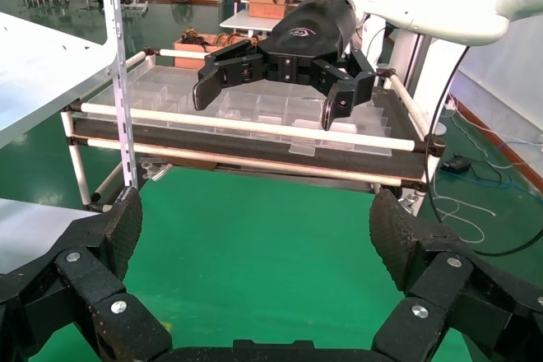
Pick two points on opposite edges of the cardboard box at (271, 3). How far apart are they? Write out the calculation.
Physical size ~ 38.3 cm
Edges: (249, 3), (288, 3)
Size in pixels = 288 - 249 = 39 px
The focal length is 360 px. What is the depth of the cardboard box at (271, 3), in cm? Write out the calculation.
Depth = focal length * physical size / size in pixels = 360 * 38.3 / 39 = 353.5 cm
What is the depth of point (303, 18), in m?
0.36
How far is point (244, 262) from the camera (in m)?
0.63
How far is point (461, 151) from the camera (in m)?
2.58
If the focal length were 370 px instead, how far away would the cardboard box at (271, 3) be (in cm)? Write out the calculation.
Depth = focal length * physical size / size in pixels = 370 * 38.3 / 39 = 363.4 cm
